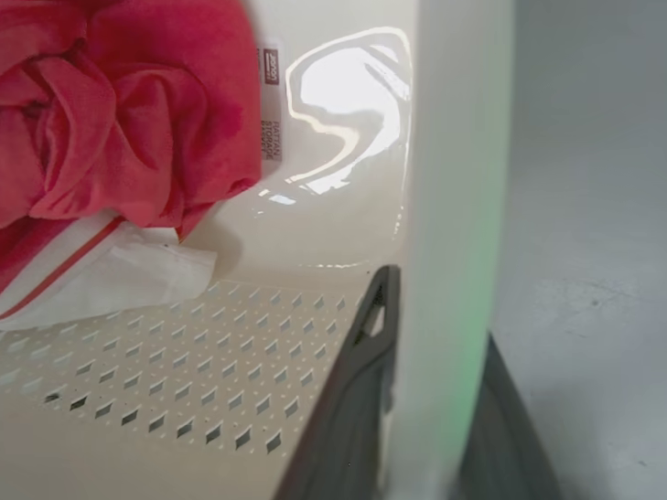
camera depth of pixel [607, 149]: 238mm
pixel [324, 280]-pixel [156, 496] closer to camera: pixel [156, 496]
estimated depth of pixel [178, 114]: 220mm
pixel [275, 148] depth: 245mm
